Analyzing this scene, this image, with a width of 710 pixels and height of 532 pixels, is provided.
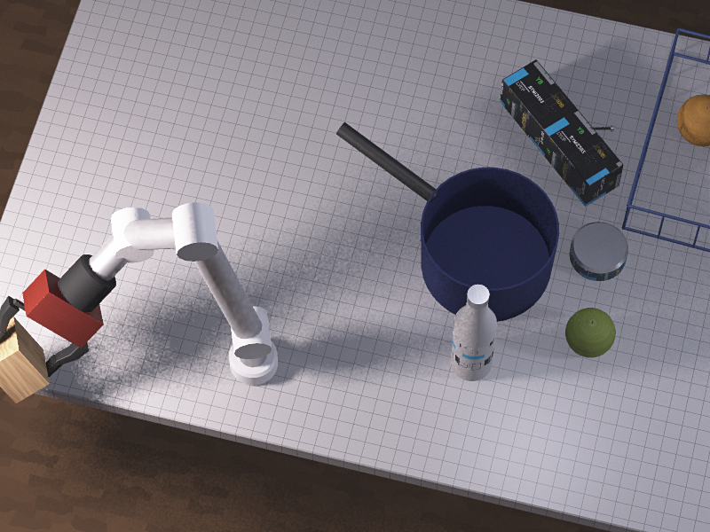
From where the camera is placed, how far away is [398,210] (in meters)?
3.518

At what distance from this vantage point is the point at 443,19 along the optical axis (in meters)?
3.666

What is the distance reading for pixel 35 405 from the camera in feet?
13.306

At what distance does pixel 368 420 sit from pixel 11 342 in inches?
20.60

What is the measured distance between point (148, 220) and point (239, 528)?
0.974 meters

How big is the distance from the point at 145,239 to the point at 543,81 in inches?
29.41

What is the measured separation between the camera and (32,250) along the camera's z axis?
137.44 inches

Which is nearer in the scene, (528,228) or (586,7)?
(528,228)

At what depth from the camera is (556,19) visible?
3666mm

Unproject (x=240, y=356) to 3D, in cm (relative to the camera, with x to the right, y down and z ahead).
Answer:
(-16.1, 12.8, 330.8)

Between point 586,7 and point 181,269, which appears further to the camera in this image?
point 586,7

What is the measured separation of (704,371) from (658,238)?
221mm

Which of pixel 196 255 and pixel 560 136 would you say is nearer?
pixel 196 255

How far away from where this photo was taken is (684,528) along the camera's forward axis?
129.73 inches

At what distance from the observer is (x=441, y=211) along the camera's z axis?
3.477 m

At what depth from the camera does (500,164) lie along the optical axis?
3.552 meters

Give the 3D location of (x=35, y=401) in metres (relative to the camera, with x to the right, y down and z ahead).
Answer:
(-0.554, 0.234, 4.059)
